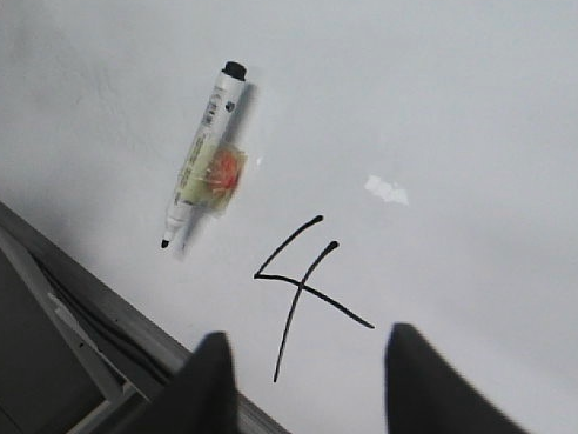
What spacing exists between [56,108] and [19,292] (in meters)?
0.774

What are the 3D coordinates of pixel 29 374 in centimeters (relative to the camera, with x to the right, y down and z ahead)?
(-56.2, 34.2, 128.4)

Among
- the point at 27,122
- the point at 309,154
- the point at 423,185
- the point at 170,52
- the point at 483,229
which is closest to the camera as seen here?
the point at 483,229

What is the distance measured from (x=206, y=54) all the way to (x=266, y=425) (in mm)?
247

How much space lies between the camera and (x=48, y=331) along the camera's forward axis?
4.132 ft

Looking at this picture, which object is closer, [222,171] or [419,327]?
[419,327]

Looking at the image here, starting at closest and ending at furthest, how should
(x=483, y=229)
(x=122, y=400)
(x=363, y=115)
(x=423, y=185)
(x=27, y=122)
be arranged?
(x=483, y=229) → (x=423, y=185) → (x=363, y=115) → (x=27, y=122) → (x=122, y=400)

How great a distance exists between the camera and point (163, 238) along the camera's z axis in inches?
15.11

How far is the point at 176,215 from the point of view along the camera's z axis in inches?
14.75

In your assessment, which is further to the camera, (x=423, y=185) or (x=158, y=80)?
(x=158, y=80)

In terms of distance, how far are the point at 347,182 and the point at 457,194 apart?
0.218ft

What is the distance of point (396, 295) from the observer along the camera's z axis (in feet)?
0.953

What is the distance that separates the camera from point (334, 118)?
0.325 meters

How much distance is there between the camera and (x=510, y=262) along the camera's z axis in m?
0.252

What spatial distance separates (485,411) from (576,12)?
21.6 centimetres

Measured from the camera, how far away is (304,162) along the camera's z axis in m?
0.338

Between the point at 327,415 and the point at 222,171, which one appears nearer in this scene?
the point at 327,415

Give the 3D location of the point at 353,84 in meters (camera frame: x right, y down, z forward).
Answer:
(0.036, -0.074, 0.318)

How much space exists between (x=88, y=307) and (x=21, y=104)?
22.1 cm

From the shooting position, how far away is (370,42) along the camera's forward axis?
311 mm

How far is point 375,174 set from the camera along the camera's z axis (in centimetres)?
30.4

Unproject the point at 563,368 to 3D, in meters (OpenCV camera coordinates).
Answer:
(0.113, 0.062, 0.235)

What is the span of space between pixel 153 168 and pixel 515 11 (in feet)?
0.904
